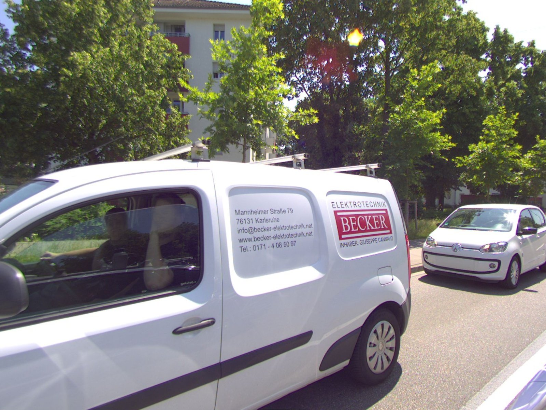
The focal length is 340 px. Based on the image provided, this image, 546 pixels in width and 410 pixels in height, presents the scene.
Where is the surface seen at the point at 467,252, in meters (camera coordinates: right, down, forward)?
(3.51, 0.82, 6.06)

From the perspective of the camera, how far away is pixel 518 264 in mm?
5861

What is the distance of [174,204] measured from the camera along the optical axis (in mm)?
2133

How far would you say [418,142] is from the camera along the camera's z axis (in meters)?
12.5

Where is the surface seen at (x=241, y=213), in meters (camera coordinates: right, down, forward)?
(-0.20, 0.05, 2.10)

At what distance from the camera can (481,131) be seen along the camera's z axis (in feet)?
75.0

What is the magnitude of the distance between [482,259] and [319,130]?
36.8 feet

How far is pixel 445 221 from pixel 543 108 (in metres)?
33.3

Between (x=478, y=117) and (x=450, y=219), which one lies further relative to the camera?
(x=478, y=117)

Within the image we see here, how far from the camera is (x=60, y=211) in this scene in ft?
4.91

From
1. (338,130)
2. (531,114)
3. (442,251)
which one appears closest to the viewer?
(442,251)

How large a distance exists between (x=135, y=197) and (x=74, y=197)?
0.87ft

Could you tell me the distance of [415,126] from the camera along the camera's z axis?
1190 centimetres

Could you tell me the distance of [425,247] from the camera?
6.81 meters

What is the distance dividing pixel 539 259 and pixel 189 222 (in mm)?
7499

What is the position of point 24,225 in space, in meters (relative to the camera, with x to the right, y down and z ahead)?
(-1.05, 0.08, 1.46)

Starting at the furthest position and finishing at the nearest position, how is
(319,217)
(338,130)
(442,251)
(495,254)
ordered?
(338,130) → (442,251) → (495,254) → (319,217)

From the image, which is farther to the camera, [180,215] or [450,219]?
[450,219]

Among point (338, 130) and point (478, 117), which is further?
point (478, 117)

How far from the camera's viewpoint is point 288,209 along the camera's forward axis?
2315mm

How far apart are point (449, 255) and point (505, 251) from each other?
891 millimetres

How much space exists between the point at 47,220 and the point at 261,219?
1.14m

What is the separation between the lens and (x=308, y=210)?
2.49 meters
